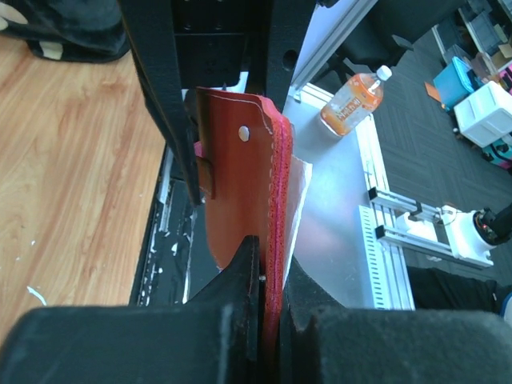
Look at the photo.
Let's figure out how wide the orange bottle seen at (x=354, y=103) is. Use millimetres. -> ~94 millimetres
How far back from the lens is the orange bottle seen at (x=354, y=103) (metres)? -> ~0.843 metres
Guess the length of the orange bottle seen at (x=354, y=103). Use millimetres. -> ~205 millimetres
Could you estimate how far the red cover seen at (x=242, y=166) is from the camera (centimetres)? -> ~14.2 centimetres
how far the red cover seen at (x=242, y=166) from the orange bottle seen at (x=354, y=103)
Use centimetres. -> ~76.4 centimetres
